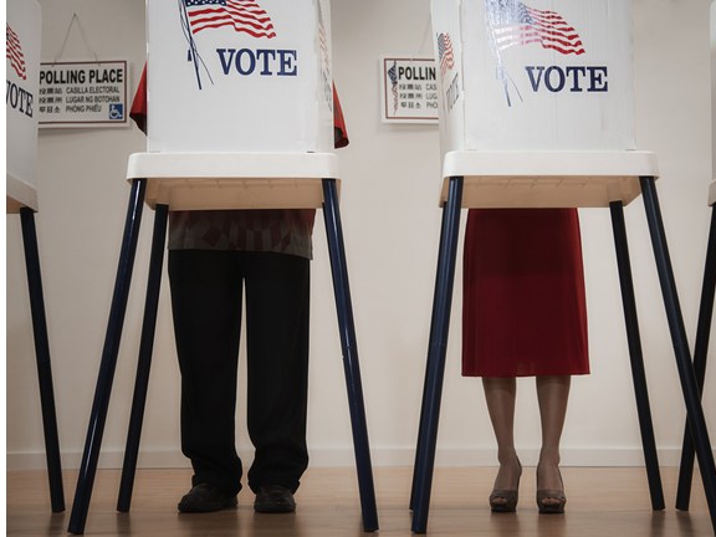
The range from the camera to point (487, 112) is 2.24 m.
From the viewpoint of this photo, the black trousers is 2.54 m away.
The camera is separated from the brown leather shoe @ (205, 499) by 2.48 m.
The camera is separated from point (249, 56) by 2.23 m.
